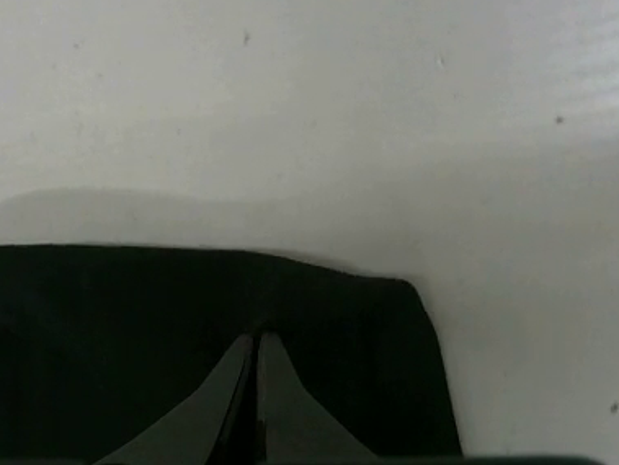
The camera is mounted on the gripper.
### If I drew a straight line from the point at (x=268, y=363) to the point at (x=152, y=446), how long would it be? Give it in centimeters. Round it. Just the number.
4

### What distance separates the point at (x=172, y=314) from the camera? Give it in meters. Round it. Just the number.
0.22

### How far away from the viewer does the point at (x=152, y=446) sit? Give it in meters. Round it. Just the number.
0.08

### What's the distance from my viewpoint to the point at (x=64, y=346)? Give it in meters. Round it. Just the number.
0.25

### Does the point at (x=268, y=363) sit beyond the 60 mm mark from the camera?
yes

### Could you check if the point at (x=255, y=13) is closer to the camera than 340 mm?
yes

